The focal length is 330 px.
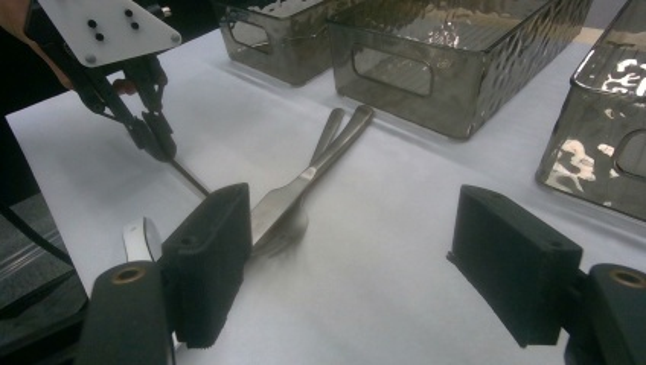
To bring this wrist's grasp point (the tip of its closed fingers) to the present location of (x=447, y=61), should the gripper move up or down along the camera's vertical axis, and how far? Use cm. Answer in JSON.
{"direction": "up", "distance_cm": 9.3}

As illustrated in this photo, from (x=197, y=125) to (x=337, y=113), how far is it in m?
0.15

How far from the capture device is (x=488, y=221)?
0.281ft

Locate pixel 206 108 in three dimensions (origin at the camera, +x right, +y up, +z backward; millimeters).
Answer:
(-130, 83, -370)

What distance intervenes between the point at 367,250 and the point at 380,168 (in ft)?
0.26

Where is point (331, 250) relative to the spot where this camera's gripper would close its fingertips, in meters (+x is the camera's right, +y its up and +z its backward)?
(-0.003, -0.038, -0.105)

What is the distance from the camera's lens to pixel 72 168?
12.79 inches

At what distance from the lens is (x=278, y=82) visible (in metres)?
0.39

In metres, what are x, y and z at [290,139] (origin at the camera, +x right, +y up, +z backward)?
(-0.030, 0.040, -0.309)

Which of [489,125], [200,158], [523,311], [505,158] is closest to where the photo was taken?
[523,311]

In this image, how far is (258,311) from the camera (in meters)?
0.19

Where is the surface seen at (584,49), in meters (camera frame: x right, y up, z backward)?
(0.280, 0.143, -0.352)

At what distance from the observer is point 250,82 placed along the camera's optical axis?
0.40 metres

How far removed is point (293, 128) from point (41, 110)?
13.72 inches

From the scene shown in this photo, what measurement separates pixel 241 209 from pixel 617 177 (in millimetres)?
220

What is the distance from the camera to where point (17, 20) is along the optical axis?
0.21 metres

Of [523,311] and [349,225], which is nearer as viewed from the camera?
[523,311]

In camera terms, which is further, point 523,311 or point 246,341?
point 246,341

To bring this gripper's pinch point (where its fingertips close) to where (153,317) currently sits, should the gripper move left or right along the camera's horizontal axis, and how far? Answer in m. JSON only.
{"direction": "left", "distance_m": 0.036}

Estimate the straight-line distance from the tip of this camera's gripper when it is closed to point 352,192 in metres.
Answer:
0.14

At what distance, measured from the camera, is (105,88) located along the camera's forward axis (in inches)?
9.66

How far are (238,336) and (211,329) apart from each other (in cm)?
13.1

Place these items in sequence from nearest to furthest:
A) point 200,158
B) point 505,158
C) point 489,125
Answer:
point 505,158 → point 489,125 → point 200,158

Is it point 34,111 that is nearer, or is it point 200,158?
point 200,158

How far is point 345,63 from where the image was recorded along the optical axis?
31.6cm

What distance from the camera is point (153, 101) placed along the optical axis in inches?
10.86

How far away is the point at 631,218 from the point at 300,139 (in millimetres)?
243
